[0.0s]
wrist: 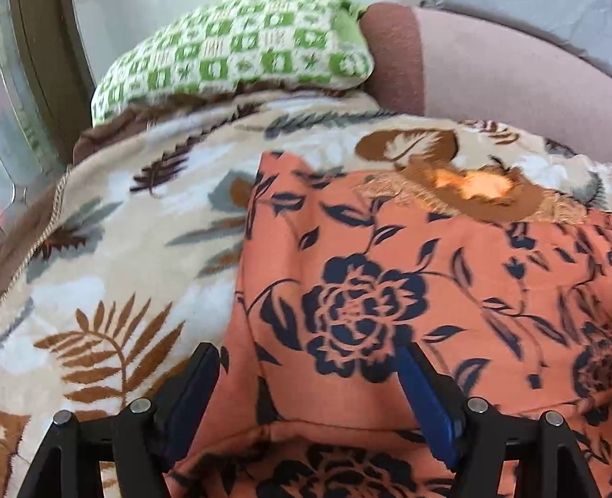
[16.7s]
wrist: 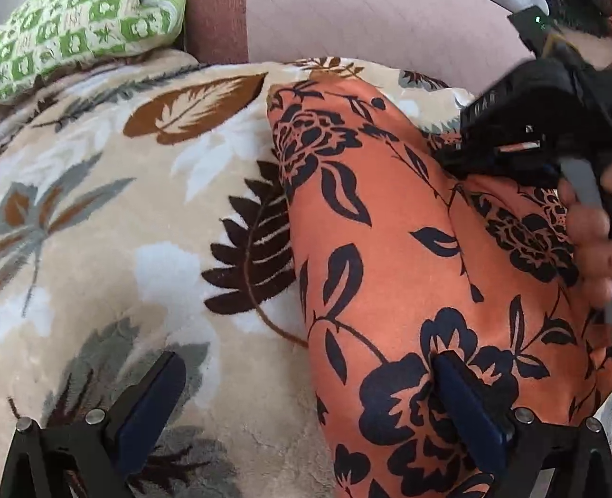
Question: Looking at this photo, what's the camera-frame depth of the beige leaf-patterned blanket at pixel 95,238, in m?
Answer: ~0.16 m

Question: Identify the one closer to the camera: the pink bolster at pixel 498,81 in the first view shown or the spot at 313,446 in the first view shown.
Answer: the spot at 313,446 in the first view shown

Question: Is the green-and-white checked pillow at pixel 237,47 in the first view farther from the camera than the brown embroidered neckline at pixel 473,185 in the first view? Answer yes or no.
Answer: yes

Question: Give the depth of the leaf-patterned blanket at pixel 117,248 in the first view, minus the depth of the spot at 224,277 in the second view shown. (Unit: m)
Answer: 0.07 m

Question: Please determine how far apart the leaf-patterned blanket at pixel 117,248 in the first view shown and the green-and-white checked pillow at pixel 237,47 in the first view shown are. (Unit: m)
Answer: ~0.32 m

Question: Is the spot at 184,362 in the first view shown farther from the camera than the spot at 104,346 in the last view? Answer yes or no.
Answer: yes

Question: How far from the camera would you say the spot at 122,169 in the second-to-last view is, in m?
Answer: ~0.32 m

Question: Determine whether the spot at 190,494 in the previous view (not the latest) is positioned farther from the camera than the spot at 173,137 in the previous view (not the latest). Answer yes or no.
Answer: no

